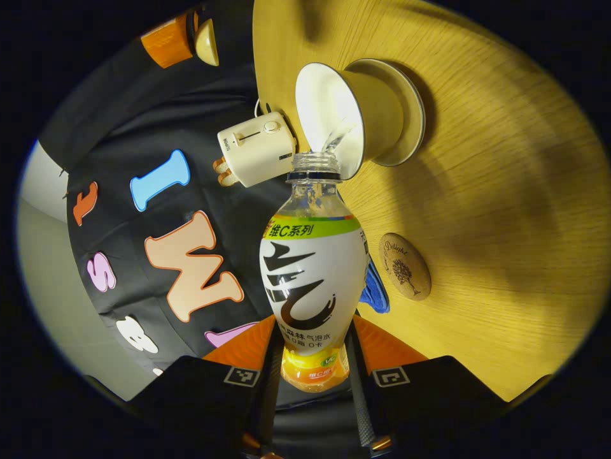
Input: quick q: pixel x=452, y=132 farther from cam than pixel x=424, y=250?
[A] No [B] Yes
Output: A
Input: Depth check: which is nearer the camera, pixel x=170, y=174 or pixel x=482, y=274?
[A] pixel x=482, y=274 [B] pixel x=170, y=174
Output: A
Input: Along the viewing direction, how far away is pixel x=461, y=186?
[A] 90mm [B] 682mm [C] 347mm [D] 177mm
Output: A
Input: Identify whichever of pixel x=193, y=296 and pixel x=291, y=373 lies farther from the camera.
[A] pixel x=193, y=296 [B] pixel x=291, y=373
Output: A
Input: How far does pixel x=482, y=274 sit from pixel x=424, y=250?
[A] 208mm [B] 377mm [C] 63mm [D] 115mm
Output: C
